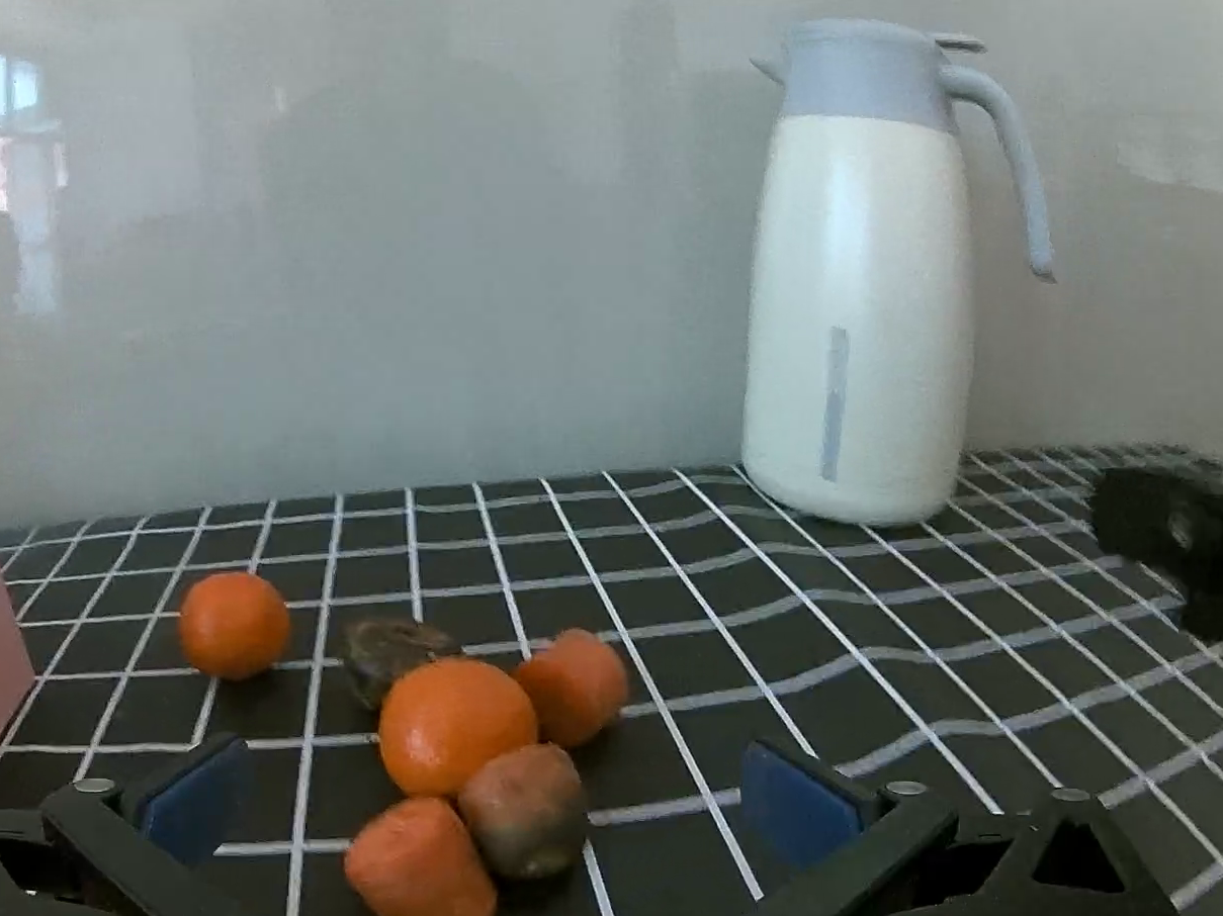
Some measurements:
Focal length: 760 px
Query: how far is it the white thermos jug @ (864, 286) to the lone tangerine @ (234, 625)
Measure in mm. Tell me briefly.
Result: ~313 millimeters
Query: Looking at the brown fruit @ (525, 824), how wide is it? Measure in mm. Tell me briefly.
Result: Looks like 29 millimeters.
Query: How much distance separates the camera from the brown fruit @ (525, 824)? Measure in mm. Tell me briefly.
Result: The camera is 170 millimeters from the brown fruit @ (525, 824).
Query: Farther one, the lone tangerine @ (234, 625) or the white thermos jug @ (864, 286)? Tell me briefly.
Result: The white thermos jug.
